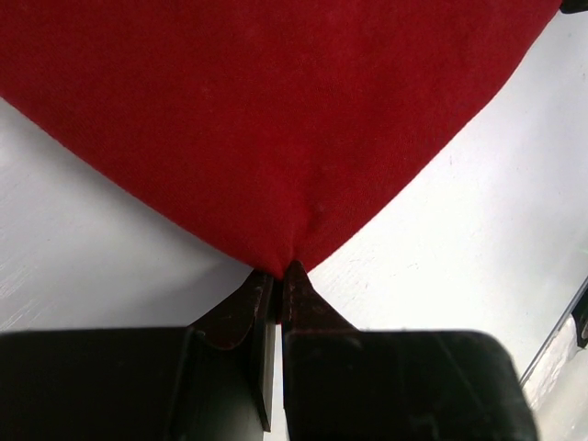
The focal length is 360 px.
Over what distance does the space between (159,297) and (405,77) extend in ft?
0.436

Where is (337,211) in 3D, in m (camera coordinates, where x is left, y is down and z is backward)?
(-0.017, -0.006, -0.152)

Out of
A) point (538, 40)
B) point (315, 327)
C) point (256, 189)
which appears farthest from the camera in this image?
point (538, 40)

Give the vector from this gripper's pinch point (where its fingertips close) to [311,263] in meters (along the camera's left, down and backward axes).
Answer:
(-0.012, 0.000, -0.004)

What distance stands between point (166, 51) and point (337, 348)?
0.107 m

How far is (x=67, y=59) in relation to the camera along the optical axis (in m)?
0.094

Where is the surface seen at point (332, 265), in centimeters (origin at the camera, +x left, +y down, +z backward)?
(-1.7, 1.9, -17.0)

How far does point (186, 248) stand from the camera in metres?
0.127

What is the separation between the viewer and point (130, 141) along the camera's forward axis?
4.22 inches

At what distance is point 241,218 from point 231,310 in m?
0.047

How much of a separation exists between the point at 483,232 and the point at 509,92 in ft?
0.297

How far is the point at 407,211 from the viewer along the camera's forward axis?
0.191m

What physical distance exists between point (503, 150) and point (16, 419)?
263 mm

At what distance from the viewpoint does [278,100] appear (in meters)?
0.131

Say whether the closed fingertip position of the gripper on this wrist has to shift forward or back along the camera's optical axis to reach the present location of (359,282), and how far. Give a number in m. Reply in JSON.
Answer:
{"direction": "forward", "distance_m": 0.035}

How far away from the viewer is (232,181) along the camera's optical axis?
127 mm

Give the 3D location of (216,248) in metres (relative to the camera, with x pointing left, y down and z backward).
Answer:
(0.029, 0.008, -0.131)

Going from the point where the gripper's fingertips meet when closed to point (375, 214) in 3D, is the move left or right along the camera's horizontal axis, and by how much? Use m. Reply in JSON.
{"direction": "right", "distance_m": 0.043}

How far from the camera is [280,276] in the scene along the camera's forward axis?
138mm

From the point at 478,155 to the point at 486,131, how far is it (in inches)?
0.58

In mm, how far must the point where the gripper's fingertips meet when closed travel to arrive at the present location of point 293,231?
16

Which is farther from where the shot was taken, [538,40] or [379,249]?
[538,40]

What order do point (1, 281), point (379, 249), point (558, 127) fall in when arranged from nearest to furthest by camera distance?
1. point (1, 281)
2. point (379, 249)
3. point (558, 127)

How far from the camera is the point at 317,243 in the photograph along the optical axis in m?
0.151

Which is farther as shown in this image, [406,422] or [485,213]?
[485,213]

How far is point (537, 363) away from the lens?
375 millimetres

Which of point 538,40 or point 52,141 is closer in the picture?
point 52,141
